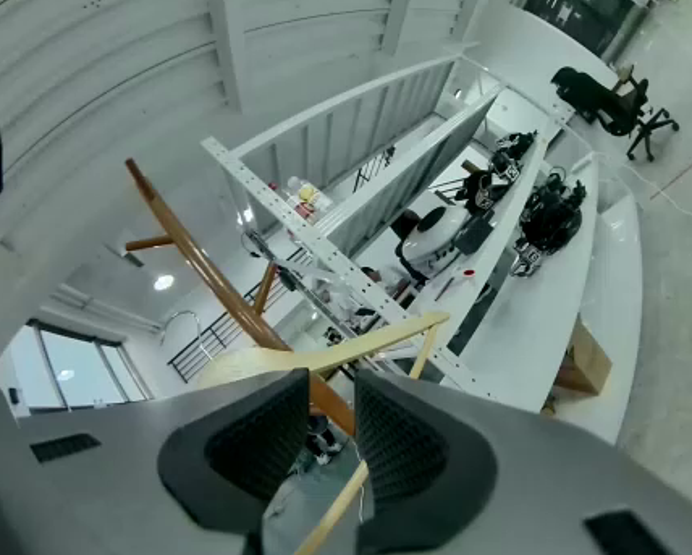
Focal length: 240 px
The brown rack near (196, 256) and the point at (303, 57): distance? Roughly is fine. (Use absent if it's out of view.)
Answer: about 2.11 m
